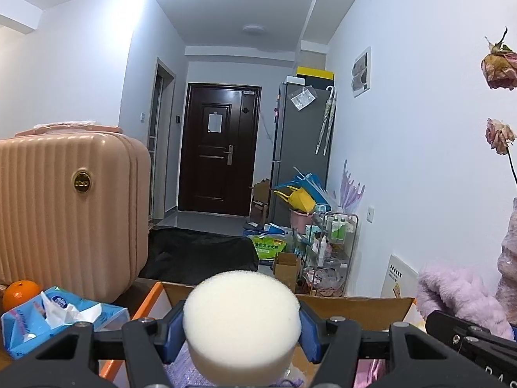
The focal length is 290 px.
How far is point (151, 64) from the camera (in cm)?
273.4
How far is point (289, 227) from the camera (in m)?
2.896
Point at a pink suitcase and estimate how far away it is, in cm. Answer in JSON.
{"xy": [59, 206], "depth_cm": 31.2}
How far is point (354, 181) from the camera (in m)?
2.013
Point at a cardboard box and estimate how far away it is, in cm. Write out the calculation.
Location: (286, 266)
Edge pixels: (273, 267), (299, 274)
Apparent span = √((299 − 273)² + (274 − 267)²) = 27 px
Actual span ≈ 19.2 cm
Depth = focal length × actual span / apparent span = 290 × 19.2 / 27 = 206.2 cm
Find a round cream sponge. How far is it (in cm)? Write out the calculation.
Location: (241, 317)
Edge pixels: (184, 328), (301, 328)
Apparent span = 301 − 184 = 117 px
Actual span ≈ 5.0 cm
Depth = focal length × actual span / apparent span = 290 × 5.0 / 117 = 12.4 cm
